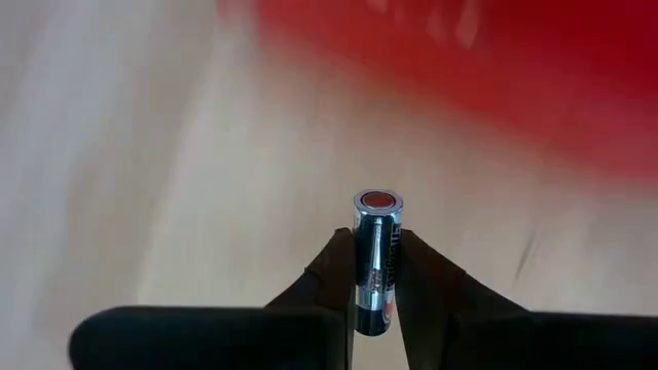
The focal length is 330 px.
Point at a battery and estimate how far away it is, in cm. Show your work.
Position in the image: (375, 256)
Endpoints: (378, 190), (378, 335)
Size in pixels = 335 - 190 = 145 px
Physical size ≈ 4.4 cm
Distance = focal length * physical size / size in pixels = 330 * 4.4 / 145 = 10.0 cm
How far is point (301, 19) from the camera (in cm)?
21.1
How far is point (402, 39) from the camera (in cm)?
21.7
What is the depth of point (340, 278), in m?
0.073
